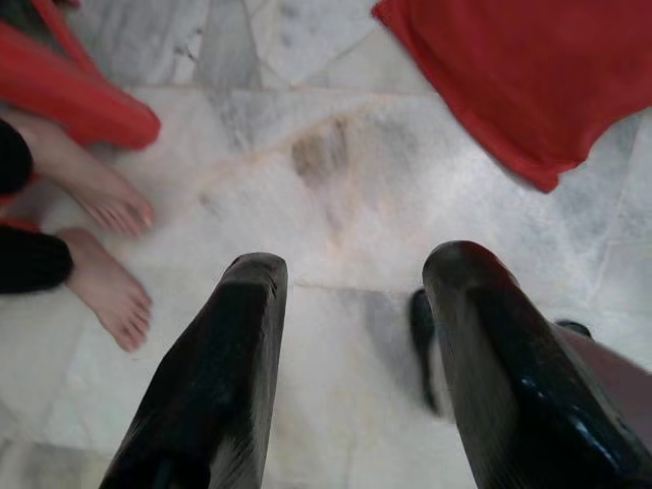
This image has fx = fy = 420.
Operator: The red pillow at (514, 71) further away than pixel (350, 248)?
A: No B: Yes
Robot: A
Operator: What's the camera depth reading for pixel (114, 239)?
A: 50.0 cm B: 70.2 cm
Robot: B
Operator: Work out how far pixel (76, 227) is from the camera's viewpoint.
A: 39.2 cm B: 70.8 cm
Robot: B
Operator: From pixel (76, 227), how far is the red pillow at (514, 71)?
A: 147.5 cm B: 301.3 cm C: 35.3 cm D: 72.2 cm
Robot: D
